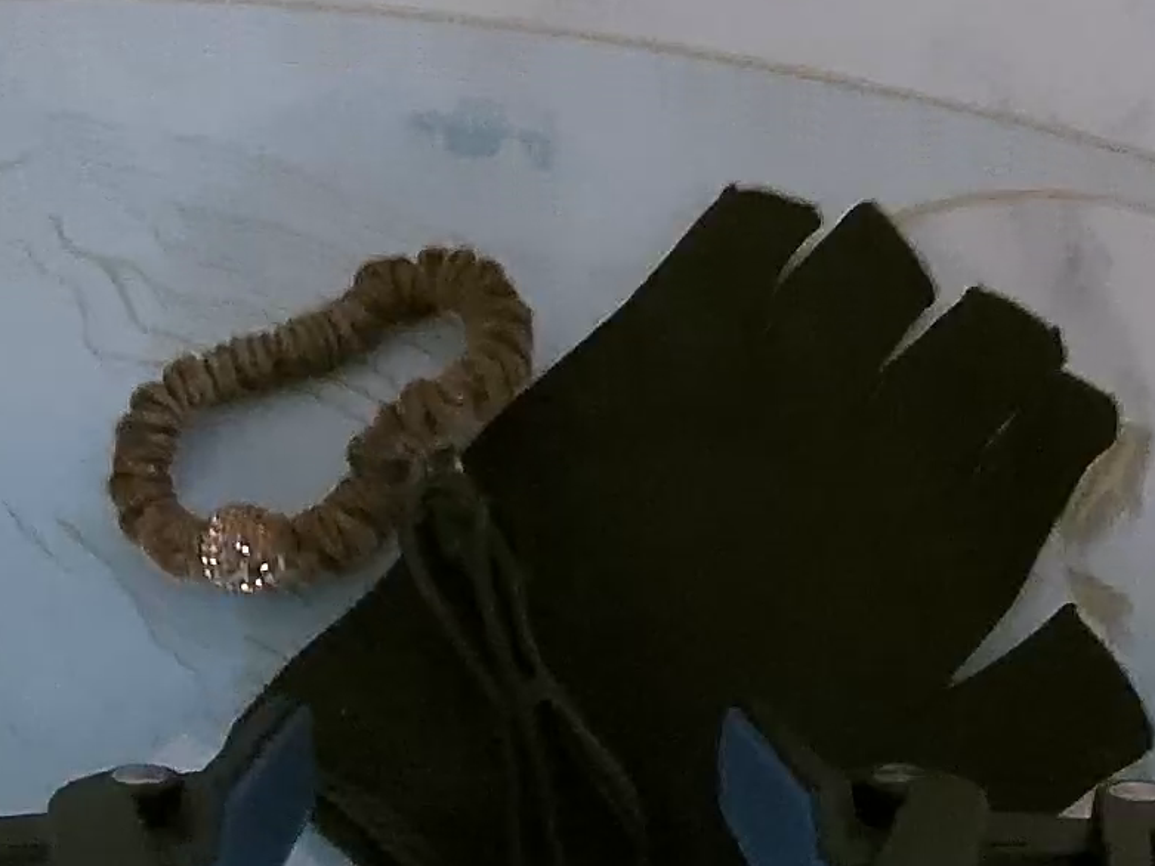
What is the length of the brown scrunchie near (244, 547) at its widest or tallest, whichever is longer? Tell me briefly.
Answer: About 8.1cm, I think.
